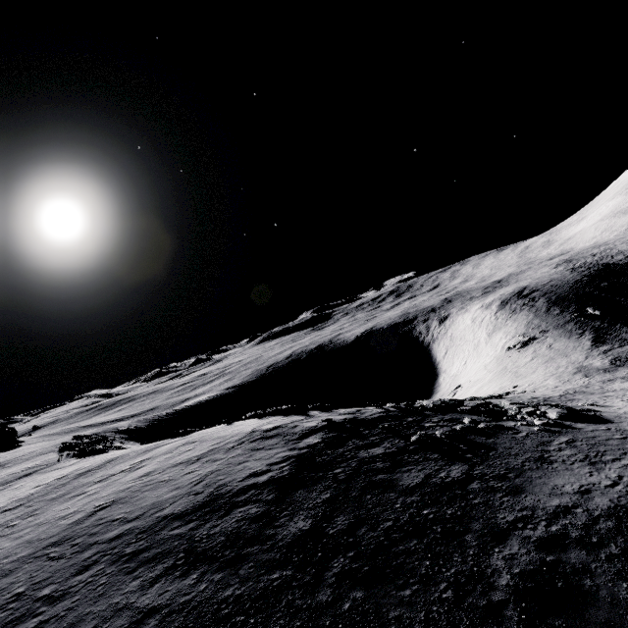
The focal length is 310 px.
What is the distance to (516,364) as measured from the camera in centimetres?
5012

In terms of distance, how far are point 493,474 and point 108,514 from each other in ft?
54.2

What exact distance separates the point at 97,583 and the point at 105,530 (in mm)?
3492

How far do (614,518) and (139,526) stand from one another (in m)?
16.1

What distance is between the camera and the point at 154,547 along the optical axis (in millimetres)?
11008

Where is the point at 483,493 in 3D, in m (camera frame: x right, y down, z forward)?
(5.85, 6.18, 10.84)

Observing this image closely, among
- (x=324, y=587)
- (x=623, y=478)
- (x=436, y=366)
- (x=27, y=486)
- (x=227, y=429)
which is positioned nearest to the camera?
(x=324, y=587)

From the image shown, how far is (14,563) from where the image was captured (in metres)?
12.3

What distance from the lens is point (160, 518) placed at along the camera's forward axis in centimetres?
1264

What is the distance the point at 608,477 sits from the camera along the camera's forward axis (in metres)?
10.9

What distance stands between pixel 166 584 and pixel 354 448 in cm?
916

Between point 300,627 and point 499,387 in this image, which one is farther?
point 499,387

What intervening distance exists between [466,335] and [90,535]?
75267 mm

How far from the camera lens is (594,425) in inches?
619

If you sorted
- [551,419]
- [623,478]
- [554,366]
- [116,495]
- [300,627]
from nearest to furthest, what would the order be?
[300,627]
[623,478]
[116,495]
[551,419]
[554,366]

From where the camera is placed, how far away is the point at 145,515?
13.2 meters

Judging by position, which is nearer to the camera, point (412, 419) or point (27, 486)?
point (412, 419)

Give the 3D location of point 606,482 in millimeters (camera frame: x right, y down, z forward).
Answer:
(9933, 5707, 10648)

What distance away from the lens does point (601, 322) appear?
48531mm

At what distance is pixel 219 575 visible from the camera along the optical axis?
9164 mm

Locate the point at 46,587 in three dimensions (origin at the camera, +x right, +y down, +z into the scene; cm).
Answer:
(-884, 904, 1038)

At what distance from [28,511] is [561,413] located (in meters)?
31.0

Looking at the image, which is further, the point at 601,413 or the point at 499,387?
the point at 499,387
